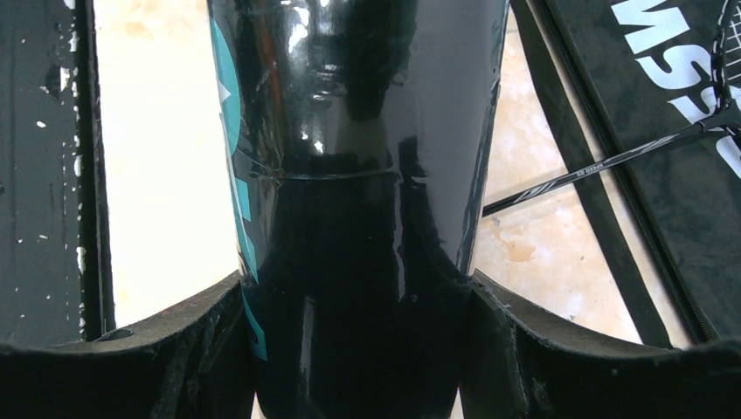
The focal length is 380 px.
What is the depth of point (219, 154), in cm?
26.5
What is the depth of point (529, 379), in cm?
7.6
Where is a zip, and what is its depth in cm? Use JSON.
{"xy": [698, 327], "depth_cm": 26.2}
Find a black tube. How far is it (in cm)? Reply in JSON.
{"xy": [358, 78], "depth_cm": 6.1}
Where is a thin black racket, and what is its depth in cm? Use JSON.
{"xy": [723, 120], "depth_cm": 26.2}
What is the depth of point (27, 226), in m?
0.245
